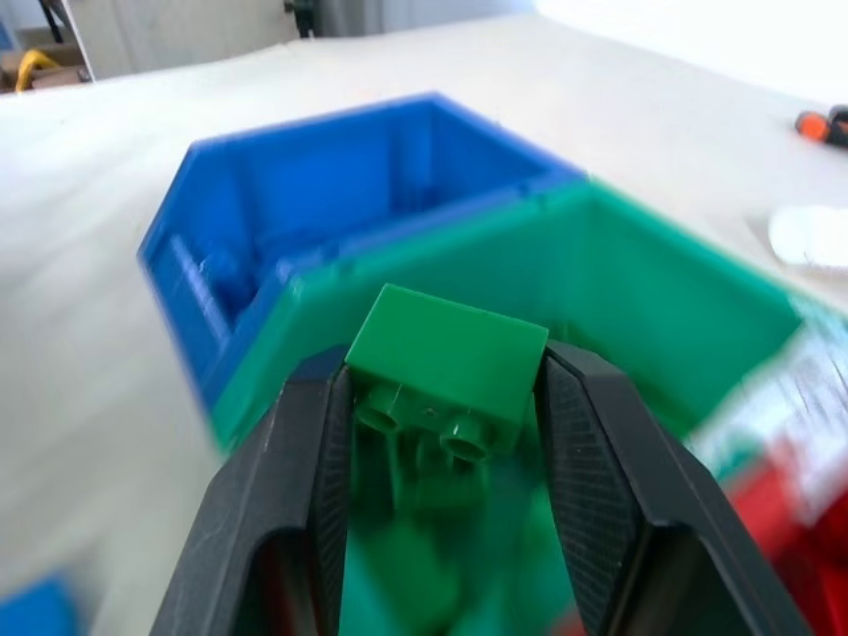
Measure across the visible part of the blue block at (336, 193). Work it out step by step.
Physical size ≈ 18.6 cm
Edges: (161, 302), (468, 112)
Size in pixels = √((468 − 161)² + (302 − 112)²) = 361 px
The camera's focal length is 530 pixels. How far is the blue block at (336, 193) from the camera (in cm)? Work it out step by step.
Distance from the camera = focal length × physical size ÷ size in pixels = 530 × 18.6 ÷ 361 = 27.3 cm
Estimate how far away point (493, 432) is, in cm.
9.0
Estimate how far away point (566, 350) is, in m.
0.090
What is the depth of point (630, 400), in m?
0.071
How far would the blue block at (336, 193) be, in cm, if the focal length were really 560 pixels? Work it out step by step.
Distance from the camera = focal length × physical size ÷ size in pixels = 560 × 18.6 ÷ 361 = 28.9 cm
